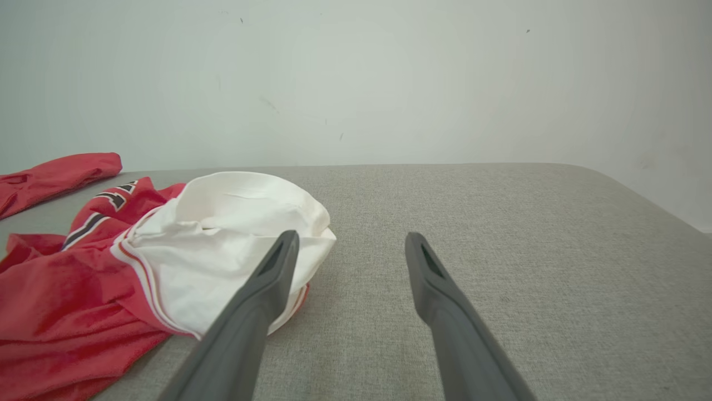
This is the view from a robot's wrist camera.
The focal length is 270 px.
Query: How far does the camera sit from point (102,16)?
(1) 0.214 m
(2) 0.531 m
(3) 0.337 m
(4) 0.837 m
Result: (2) 0.531 m
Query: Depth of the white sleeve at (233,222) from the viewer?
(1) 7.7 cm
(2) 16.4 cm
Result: (2) 16.4 cm
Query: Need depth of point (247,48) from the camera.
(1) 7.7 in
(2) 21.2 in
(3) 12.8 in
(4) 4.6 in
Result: (2) 21.2 in
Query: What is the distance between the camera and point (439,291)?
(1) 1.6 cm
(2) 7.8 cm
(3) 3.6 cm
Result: (2) 7.8 cm
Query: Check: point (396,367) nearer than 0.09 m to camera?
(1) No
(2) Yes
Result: (1) No
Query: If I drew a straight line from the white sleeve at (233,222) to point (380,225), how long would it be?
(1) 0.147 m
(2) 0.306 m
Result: (1) 0.147 m
